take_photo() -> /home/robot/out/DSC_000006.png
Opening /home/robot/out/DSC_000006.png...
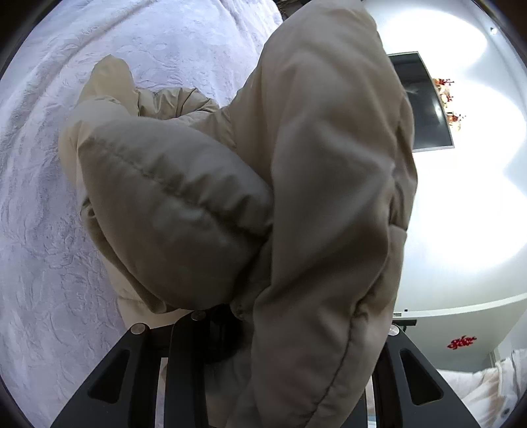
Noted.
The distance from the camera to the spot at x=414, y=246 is 1.16 metres.
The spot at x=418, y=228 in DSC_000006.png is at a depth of 1.13 metres.
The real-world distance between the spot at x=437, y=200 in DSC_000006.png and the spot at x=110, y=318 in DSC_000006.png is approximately 1.62 metres.
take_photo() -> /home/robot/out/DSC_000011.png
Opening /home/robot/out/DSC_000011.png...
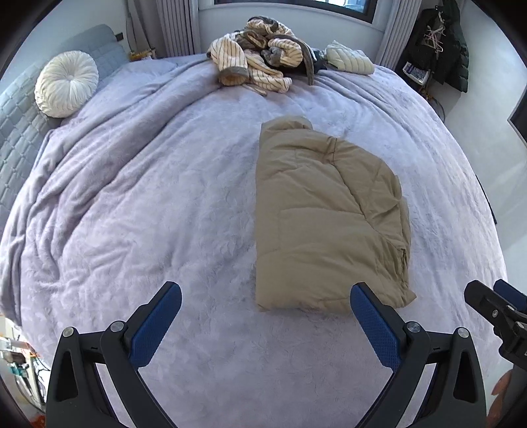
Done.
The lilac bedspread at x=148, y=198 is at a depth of 0.39 metres.
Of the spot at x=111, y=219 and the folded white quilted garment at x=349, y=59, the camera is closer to the spot at x=111, y=219.
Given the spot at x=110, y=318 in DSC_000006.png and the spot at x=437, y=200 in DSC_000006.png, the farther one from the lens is the spot at x=437, y=200 in DSC_000006.png.
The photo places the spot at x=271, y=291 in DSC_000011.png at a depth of 0.28 metres.
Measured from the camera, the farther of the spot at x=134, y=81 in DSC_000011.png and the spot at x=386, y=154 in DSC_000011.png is the spot at x=134, y=81 in DSC_000011.png.
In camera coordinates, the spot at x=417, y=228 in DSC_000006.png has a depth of 1.13 metres.
